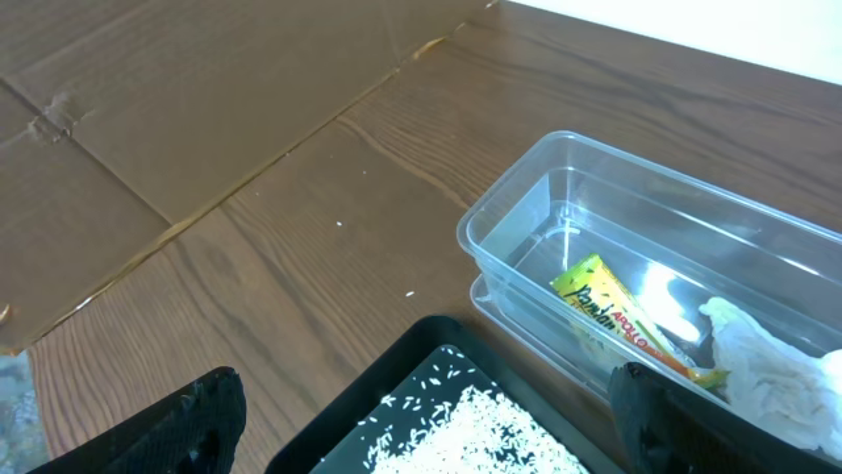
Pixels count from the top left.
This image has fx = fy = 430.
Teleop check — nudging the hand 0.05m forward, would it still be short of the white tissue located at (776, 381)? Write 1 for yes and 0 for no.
1

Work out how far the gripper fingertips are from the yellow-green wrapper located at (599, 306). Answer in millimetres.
279mm

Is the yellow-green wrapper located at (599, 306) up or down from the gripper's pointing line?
down

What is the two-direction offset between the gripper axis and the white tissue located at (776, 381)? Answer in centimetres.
22.4cm right / 12.8cm down

